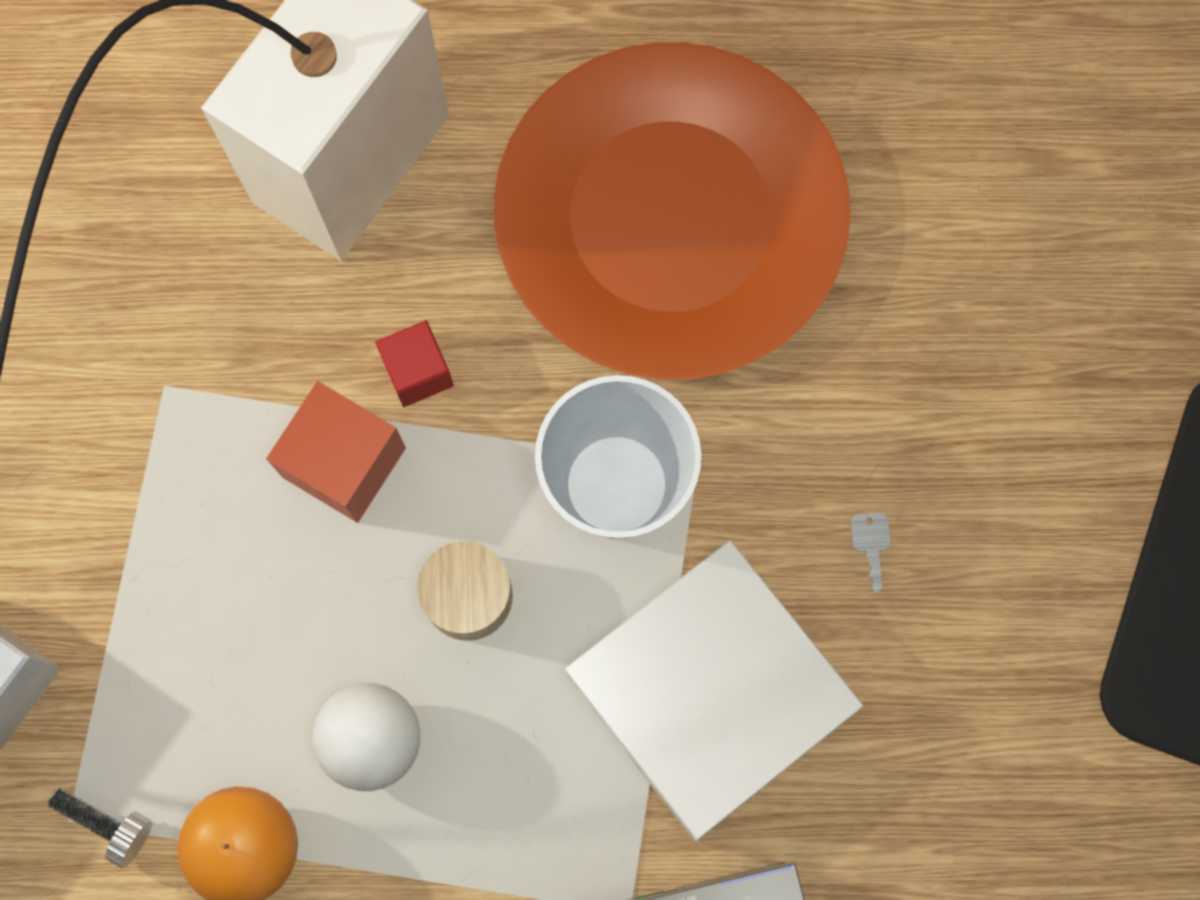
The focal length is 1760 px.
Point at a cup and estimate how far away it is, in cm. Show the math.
Pixel: (618, 456)
Edges: (550, 411), (686, 501)
Size in pixels = √((686 − 550)² + (501 − 411)²) = 163 px
Real size ≈ 8.5 cm
Depth = focal length × real size / size in pixels = 1760 × 8.5 / 163 = 91.8 cm
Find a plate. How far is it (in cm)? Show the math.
Pixel: (671, 210)
Edges: (494, 211), (849, 211)
Size in pixels = 849 − 494 = 355 px
Real size ≈ 20.4 cm
Depth = focal length × real size / size in pixels = 1760 × 20.4 / 355 = 101.1 cm
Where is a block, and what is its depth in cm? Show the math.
Pixel: (414, 363)
Edges: (401, 331), (429, 396)
Size in pixels = √((429 − 401)² + (396 − 331)²) = 71 px
Real size ≈ 4.0 cm
Depth = focal length × real size / size in pixels = 1760 × 4.0 / 71 = 99.2 cm
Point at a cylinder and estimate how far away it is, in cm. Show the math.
Pixel: (465, 590)
Edges: (443, 546), (487, 635)
Size in pixels = √((487 − 443)² + (635 − 546)²) = 99 px
Real size ≈ 5.3 cm
Depth = focal length × real size / size in pixels = 1760 × 5.3 / 99 = 94.2 cm
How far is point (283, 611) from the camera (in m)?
0.97
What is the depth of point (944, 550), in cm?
98.2
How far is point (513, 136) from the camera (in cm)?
101.8
